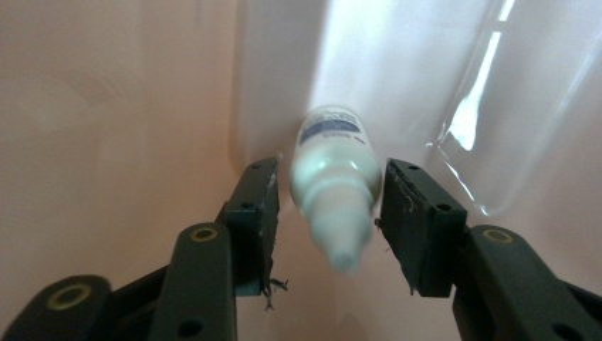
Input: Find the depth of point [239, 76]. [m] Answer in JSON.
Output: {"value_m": 0.136}
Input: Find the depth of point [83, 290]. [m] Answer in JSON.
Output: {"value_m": 0.057}
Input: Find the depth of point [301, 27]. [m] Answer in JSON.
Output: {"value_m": 0.125}
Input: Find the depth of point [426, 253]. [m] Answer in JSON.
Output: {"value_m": 0.075}
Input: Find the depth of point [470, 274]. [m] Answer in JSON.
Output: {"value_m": 0.066}
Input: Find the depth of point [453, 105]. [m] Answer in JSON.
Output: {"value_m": 0.134}
